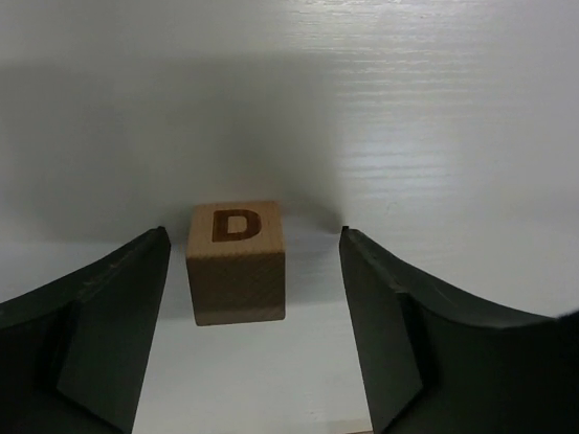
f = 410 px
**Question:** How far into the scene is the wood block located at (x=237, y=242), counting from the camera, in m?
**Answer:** 0.124 m

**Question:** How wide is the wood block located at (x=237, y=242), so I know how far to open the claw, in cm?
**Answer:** 2.8 cm

